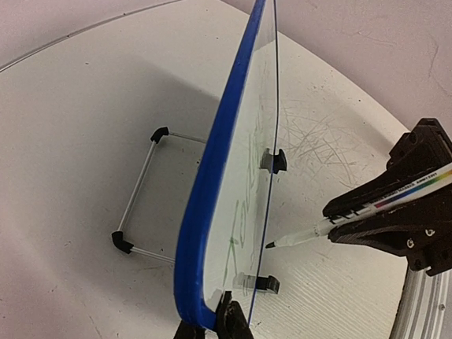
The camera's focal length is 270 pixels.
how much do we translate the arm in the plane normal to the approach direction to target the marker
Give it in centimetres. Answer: Aiming the tool tip at the marker without moving forward requires 13.1 centimeters right and 4.0 centimeters up.
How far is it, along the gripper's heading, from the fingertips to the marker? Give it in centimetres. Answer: The fingertips would draw level with the marker after a forward move of 3.9 centimeters.
